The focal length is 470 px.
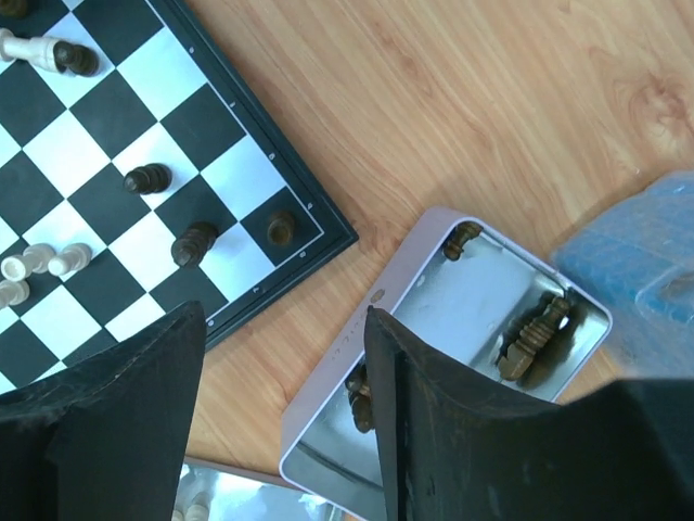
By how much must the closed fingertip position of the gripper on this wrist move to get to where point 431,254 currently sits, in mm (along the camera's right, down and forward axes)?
(65, -20, 107)

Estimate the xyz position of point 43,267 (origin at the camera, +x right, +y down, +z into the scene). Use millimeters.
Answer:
(-174, 4, 250)

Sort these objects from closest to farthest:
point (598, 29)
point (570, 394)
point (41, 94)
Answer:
point (41, 94)
point (598, 29)
point (570, 394)

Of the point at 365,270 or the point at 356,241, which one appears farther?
the point at 365,270

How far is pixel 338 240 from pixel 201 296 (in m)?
0.090

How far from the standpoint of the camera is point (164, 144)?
0.252m

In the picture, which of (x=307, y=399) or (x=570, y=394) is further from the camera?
(x=570, y=394)

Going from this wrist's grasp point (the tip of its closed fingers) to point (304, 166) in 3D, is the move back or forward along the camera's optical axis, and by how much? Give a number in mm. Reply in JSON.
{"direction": "forward", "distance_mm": 116}

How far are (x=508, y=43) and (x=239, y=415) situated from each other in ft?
0.960

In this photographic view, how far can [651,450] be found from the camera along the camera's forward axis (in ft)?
0.113

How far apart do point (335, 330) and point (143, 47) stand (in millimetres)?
204

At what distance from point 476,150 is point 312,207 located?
10.9cm

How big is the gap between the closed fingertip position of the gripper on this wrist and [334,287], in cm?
15.8

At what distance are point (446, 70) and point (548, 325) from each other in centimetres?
17.2

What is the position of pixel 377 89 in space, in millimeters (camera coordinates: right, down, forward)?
(18, -102, 280)

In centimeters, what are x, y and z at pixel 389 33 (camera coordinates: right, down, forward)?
(2.4, -13.2, 27.3)

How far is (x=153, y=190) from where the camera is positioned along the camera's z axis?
0.767ft

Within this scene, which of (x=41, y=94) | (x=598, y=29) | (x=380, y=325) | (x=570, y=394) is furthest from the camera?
(x=570, y=394)

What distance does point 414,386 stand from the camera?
0.085 meters

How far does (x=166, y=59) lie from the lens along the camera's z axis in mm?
242

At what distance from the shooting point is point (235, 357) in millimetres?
309

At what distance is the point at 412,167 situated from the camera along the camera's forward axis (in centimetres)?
29.3

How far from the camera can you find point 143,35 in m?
0.238

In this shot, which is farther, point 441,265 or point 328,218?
point 441,265

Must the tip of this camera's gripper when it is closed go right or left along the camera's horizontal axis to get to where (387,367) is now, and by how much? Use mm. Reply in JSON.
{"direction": "right", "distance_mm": 30}

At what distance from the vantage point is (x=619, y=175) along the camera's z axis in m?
0.311

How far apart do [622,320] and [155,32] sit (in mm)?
302
